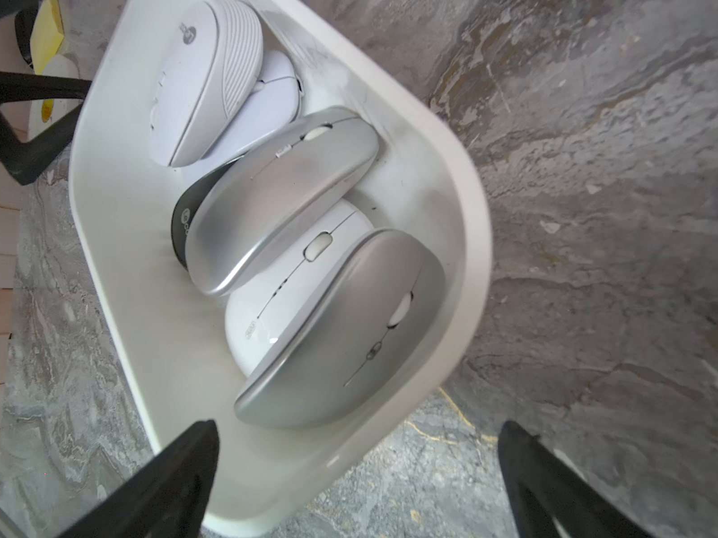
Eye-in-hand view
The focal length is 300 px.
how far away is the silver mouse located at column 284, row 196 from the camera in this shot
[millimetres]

124mm

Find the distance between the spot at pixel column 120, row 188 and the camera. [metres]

0.189m

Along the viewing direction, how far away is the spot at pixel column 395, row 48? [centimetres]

16.4cm

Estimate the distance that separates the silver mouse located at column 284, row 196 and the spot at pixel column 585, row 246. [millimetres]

123mm

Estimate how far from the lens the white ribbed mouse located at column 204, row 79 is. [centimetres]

15.0cm

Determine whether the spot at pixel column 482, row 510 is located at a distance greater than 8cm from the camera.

yes

